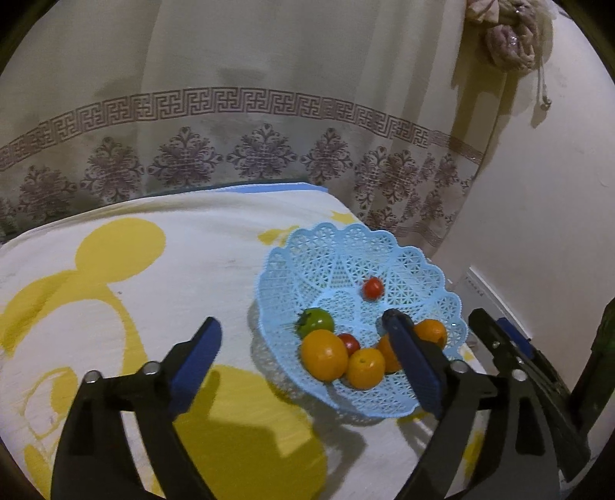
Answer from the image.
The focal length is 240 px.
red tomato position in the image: (373, 289)
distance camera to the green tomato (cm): 20.3
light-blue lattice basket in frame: Yes
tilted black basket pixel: Not in the image
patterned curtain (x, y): (269, 115)
